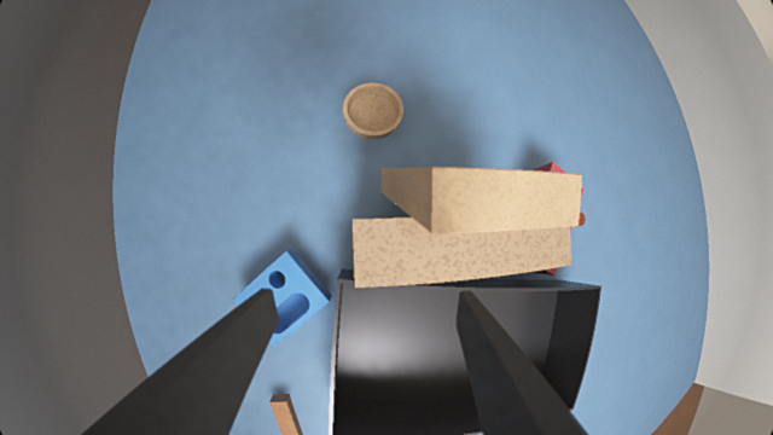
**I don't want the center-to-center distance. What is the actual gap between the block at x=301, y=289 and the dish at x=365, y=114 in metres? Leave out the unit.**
0.124

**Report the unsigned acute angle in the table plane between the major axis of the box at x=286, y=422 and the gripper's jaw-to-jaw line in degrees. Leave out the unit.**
82

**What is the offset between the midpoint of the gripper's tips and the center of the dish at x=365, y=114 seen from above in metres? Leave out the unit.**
0.149

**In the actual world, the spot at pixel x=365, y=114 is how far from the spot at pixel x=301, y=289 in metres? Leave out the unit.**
0.177

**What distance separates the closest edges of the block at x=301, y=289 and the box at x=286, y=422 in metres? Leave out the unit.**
0.065

